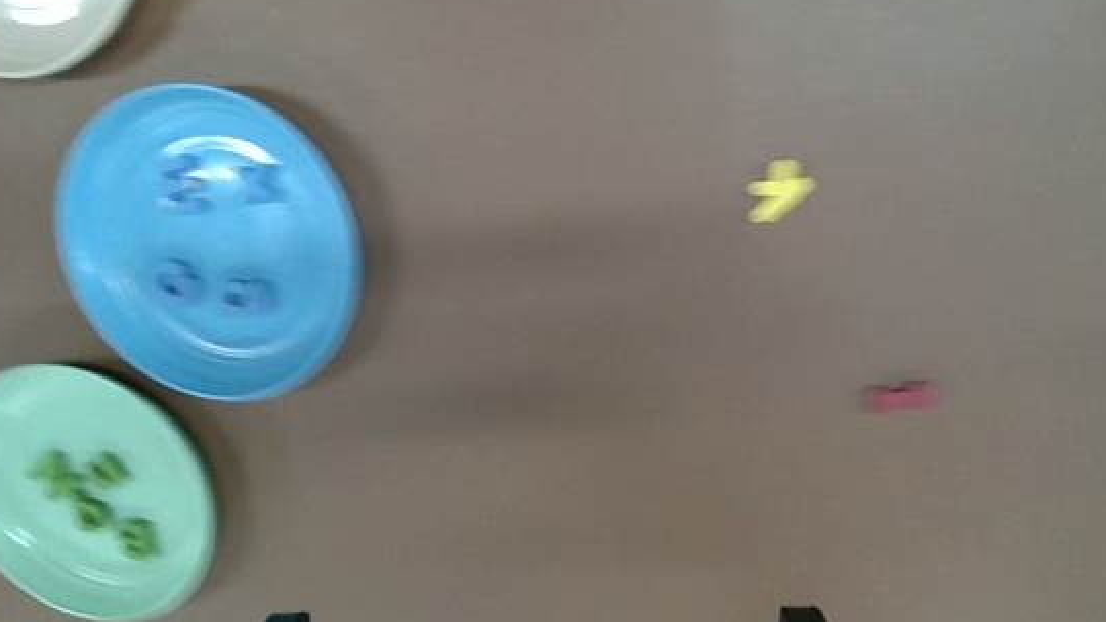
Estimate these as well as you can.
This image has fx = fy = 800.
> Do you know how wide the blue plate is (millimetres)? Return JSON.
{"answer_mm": 202}
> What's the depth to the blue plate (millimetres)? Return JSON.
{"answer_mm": 509}
